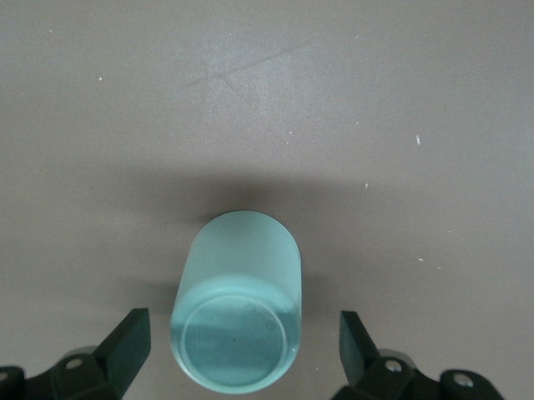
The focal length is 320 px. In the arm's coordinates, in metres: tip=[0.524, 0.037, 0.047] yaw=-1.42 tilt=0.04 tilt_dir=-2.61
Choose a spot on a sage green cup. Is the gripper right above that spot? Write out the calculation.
Sage green cup: at (238, 309)
Spot straight below the gripper: (247, 318)
Error right in the picture ≈ -0.002 m
Error up in the picture ≈ 0.022 m
Picture right, in the arm's axes = (cos(yaw), sin(yaw)) = (cos(-1.42), sin(-1.42)) = (0.150, -0.989)
Picture up, in the arm's axes = (-sin(yaw), cos(yaw)) = (0.989, 0.150)
Move = error right × picture right + error up × picture up = -0.002 × (0.150, -0.989) + 0.022 × (0.989, 0.150) = (0.021, 0.005) m
New position = tip + move = (0.524, 0.037) + (0.021, 0.005) = (0.545, 0.042) m
Distance to move = √(0.021² + 0.005²) = 0.022 m
Lined up (within 0.02 m)? 0.022 ≥ 0.02, so no
